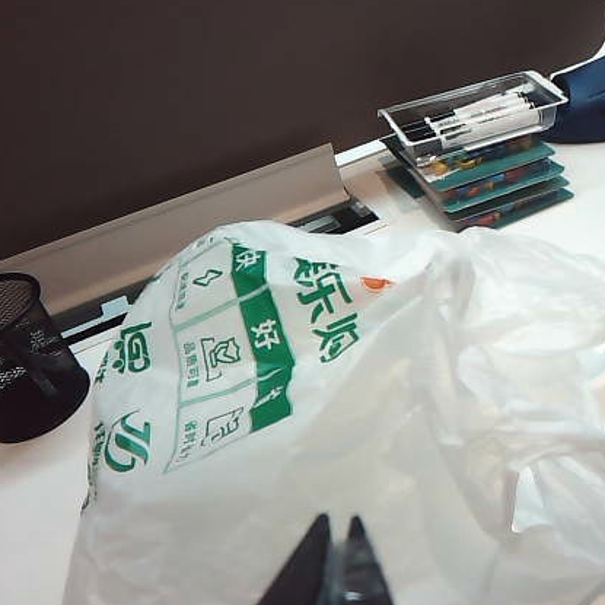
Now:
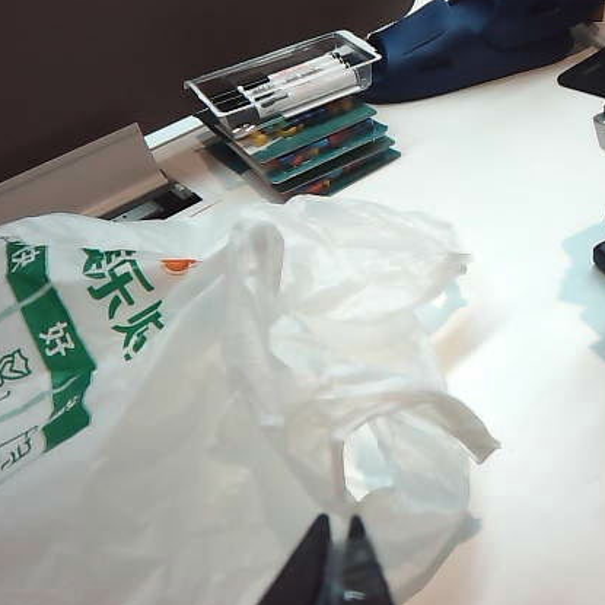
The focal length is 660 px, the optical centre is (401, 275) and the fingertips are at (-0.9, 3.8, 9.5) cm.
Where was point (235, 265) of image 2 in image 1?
[432, 292]
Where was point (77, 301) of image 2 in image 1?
[287, 303]
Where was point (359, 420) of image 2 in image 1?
[533, 456]
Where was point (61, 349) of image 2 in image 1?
[268, 343]
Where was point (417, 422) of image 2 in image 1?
[578, 467]
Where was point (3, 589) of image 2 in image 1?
[204, 545]
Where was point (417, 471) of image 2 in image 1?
[570, 515]
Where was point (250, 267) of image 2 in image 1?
[445, 296]
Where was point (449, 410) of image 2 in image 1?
out of view
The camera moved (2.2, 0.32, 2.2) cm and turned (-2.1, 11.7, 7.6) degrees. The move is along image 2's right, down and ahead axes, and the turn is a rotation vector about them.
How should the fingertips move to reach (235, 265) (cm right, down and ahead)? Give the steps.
In image 1: (432, 292)
Lens distortion: small
With the camera's turn undone = (432, 292) rotated by (2.1, -11.7, -7.6) degrees = (297, 273)
Disparity in x = 297 − 235 = 62 px
Pixels from centre = 297 − 401 = -104 px
Depth = (focal length × move right − pixels from centre × move ahead) / disparity = (660 × 2.2 − (-104) × 2.2) / 62 = (1452 − (-228.8)) / 62 = 1680.8 / 62 = 27.1 cm
Right of the camera = (x − centre x) × depth / focal length = (235 − 401) × 27.1 / 660 = -6.8 cm
Down from the camera = (y − centre y) × depth / focal length = (265 − 275) × 27.1 / 660 = -0.4 cm
From the fingertips = (right, down, depth) − fingertips = (-6.8, -0.4, 27.1) − (-0.9, 3.8, 9.5) = (-5.9, -4.2, 17.6) cm
Between the fingers? no
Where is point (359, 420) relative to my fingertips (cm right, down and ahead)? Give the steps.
In image 1: (533, 456)
Lens distortion: small
With the camera's turn undone = (533, 456) rotated by (2.1, -11.7, -7.6) degrees = (417, 417)
Disparity in x = 417 − 359 = 58 px
Pixels from centre = 417 − 401 = 16 px
Depth = (focal length × move right − pixels from centre × move ahead) / disparity = (660 × 2.2 − 16 × 2.2) / 58 = (1452 − 35.2) / 58 = 1416.8 / 58 = 24.4 cm
Right of the camera = (x − centre x) × depth / focal length = (359 − 401) × 24.4 / 660 = -1.6 cm
Down from the camera = (y − centre y) × depth / focal length = (420 − 275) × 24.4 / 660 = 5.4 cm
From the fingertips = (right, down, depth) − fingertips = (-1.6, 5.4, 24.4) − (-0.9, 3.8, 9.5) = (-0.7, 1.6, 14.9) cm
Between the fingers? no
